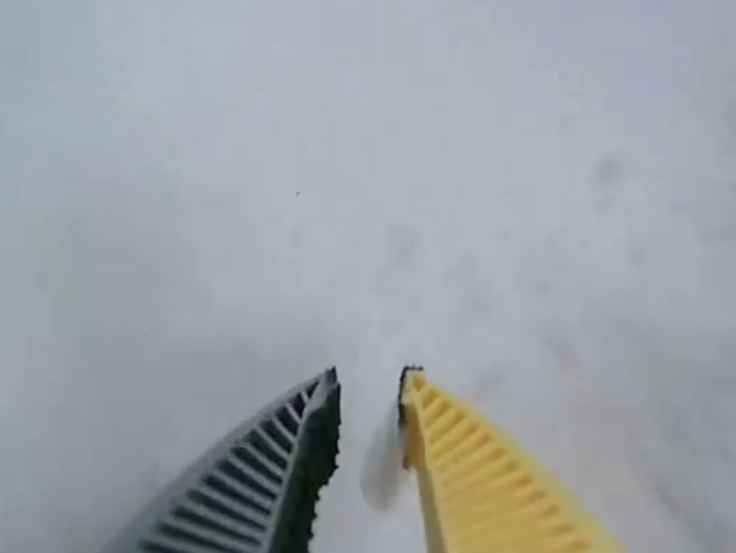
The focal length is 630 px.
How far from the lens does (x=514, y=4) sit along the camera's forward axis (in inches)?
10.13

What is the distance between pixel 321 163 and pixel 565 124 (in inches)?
3.51

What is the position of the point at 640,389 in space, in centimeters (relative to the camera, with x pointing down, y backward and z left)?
(3.2, -17.6, -7.7)

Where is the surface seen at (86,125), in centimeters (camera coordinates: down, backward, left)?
(-5.7, -24.2, 10.7)

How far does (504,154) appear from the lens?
8.67 inches

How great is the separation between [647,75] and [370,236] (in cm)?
12.4

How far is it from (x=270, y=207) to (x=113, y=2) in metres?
0.137

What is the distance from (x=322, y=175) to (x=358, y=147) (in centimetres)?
1.7

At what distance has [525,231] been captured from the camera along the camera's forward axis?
0.671 feet

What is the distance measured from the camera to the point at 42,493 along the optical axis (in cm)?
17.6

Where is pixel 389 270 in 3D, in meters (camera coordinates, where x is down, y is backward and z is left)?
(-0.002, -0.201, -0.007)

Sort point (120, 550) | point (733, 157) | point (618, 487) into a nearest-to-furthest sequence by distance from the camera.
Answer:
1. point (120, 550)
2. point (618, 487)
3. point (733, 157)

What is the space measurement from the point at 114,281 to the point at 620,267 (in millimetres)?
162

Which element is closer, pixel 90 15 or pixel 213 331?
pixel 213 331

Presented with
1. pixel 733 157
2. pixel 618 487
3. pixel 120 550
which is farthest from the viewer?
pixel 733 157

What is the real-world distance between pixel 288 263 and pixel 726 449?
0.138 m

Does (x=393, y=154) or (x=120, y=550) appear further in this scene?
(x=393, y=154)

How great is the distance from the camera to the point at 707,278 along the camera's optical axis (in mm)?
191

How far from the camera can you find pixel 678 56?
23.7 cm

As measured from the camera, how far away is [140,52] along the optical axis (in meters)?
0.259

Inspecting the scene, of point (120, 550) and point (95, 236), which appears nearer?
point (120, 550)

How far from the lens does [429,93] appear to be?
9.32 inches

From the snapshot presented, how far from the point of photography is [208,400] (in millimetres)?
185
